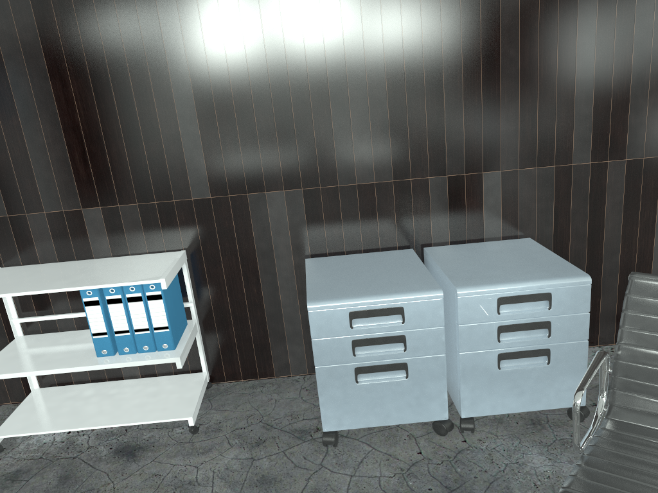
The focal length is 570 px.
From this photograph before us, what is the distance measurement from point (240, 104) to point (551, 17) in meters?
1.28

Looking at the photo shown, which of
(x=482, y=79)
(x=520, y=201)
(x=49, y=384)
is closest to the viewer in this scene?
(x=482, y=79)

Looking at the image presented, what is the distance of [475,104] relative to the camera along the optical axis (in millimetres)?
2333

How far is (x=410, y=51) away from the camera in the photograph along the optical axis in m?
2.27

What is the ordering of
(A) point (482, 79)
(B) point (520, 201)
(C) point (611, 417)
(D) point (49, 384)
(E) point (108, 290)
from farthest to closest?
(D) point (49, 384), (B) point (520, 201), (A) point (482, 79), (E) point (108, 290), (C) point (611, 417)

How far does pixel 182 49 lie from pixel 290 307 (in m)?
1.17

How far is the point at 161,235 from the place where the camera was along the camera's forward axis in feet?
7.95

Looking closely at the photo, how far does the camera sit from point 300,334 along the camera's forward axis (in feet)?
8.56

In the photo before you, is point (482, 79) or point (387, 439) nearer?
point (387, 439)

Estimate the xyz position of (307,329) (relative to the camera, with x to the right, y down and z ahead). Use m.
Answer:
(-0.10, 0.38, 2.60)

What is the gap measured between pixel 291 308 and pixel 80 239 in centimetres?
95

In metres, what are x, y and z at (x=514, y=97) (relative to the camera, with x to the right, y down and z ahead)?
(0.76, -0.61, 2.33)

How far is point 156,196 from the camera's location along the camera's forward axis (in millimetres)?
2373

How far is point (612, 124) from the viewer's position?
238cm

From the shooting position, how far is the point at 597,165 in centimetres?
243

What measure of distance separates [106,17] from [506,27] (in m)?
1.55

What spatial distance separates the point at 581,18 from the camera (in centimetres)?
226

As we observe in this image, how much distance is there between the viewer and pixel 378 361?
2024mm

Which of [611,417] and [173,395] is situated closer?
[611,417]

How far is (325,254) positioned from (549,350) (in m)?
0.98

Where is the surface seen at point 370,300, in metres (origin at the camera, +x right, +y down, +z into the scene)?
(0.14, 0.19, 1.94)

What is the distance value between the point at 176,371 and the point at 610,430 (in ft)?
6.07

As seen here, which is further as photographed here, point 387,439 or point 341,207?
point 341,207
